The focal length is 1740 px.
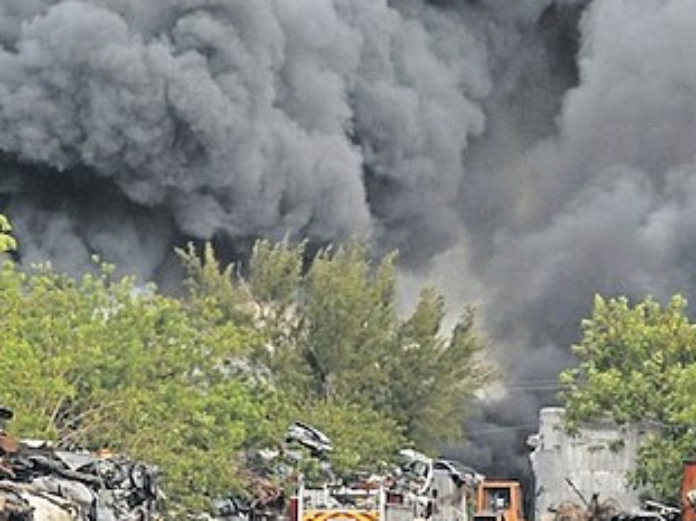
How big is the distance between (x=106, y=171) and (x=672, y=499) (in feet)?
109

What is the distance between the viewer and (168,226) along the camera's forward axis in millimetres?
64385

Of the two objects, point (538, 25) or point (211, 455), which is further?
point (538, 25)

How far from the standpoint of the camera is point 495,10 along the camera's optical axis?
73.1 metres

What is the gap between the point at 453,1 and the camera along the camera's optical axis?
72114 millimetres

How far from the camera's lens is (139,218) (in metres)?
63.3

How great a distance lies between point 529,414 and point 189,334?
123 feet

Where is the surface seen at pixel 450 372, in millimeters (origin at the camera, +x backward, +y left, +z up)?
(-68583, -4033, -4393)

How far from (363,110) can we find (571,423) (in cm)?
3116

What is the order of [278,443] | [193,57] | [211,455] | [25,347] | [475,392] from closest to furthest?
[25,347], [211,455], [278,443], [193,57], [475,392]

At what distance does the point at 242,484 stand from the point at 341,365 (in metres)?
27.2

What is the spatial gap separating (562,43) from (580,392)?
3900cm

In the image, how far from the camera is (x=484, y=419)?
244 feet

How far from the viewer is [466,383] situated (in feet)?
226

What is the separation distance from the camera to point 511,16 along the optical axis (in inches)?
2900

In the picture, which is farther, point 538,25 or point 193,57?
point 538,25

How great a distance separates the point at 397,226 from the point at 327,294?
773 cm

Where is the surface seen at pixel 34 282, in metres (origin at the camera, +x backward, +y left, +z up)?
(-33.51, 6.07, -0.43)

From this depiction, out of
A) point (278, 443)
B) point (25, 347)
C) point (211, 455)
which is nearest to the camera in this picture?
point (25, 347)

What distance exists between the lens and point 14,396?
27884 mm

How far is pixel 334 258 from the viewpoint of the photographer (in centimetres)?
6792

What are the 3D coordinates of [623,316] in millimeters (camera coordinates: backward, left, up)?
(-42352, -6635, -1350)

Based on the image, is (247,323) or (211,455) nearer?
(211,455)
